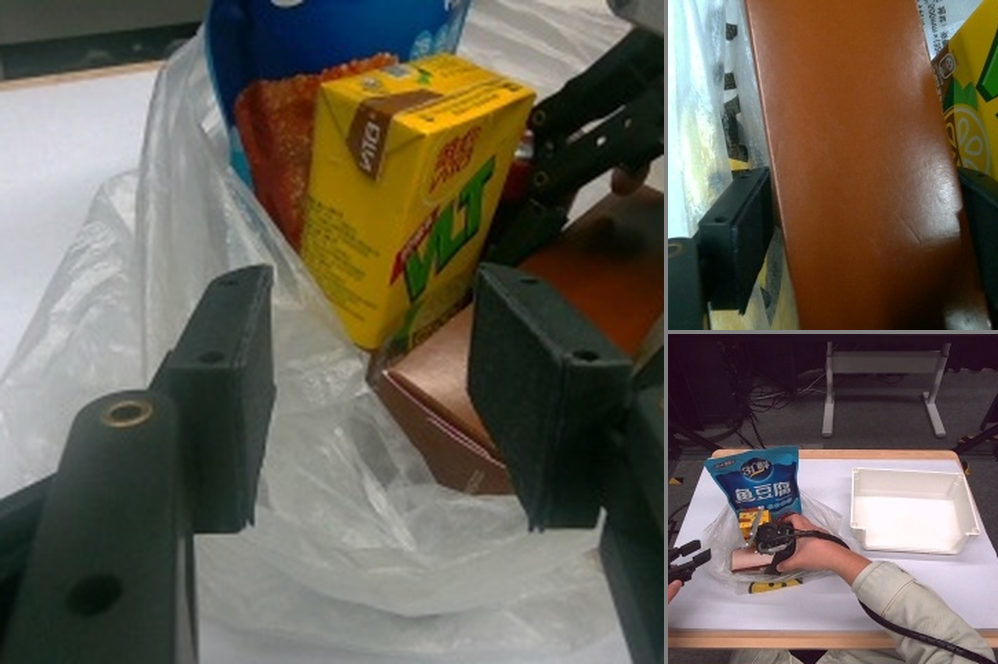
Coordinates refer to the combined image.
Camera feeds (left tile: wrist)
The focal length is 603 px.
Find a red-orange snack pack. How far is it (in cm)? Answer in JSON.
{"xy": [283, 137], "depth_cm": 20.2}
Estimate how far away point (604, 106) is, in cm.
22.4
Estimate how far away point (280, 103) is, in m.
0.19
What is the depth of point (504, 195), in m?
0.24
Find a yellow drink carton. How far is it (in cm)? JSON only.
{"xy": [413, 195], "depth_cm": 17.7}
